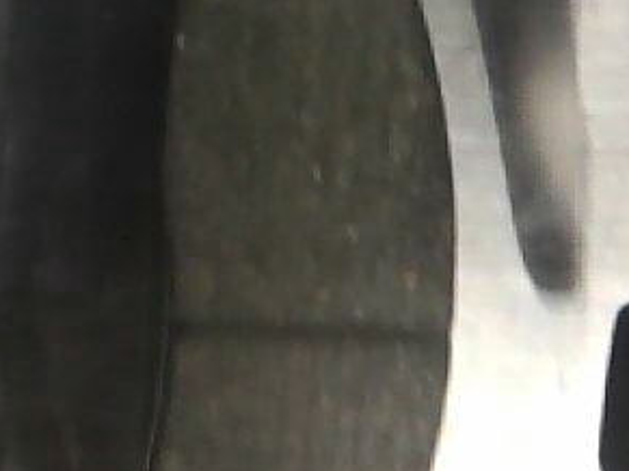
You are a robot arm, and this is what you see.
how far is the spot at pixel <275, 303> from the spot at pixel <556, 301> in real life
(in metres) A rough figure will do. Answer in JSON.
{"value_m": 0.05}
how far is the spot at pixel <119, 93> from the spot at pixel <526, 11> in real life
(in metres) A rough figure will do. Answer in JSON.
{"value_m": 0.06}
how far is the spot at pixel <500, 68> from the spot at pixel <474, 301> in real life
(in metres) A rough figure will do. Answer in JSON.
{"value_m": 0.04}
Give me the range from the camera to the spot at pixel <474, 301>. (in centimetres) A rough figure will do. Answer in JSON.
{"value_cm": 16}
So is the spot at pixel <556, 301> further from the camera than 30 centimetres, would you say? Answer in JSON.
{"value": false}
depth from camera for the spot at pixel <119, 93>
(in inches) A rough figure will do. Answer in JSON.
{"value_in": 6}
